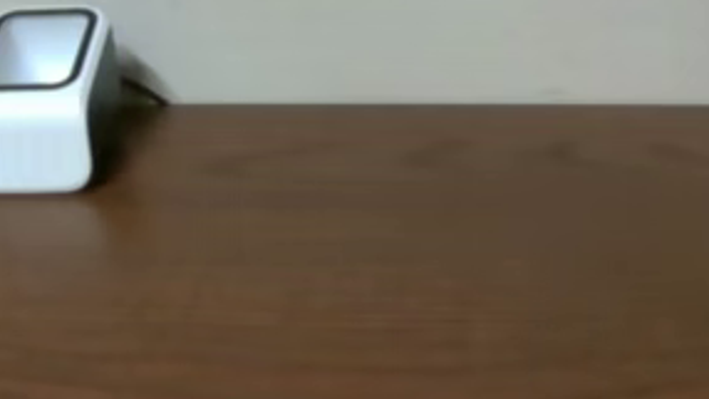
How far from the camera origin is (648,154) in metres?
0.534

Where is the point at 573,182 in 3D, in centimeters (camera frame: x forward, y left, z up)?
(50.7, -13.7, 1.1)

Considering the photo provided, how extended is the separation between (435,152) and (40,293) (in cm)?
26.7

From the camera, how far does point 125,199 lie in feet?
1.647

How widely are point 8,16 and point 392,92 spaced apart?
27.7 centimetres

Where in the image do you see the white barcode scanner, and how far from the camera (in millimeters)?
(35,100), 484 millimeters

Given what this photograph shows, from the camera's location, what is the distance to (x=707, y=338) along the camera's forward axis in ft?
1.224

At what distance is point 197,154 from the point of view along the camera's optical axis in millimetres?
552

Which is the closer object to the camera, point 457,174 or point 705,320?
point 705,320

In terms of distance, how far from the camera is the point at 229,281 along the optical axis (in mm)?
422

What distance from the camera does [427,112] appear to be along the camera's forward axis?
60.4 centimetres

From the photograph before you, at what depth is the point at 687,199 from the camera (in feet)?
1.589

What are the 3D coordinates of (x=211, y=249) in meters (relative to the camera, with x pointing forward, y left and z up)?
(0.449, 0.080, -0.028)

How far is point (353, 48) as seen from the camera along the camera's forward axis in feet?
1.958

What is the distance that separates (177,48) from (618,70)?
326 mm

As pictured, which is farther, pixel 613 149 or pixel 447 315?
pixel 613 149

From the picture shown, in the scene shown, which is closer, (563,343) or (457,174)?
(563,343)

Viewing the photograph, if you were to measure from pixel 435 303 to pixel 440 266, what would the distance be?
0.031 meters
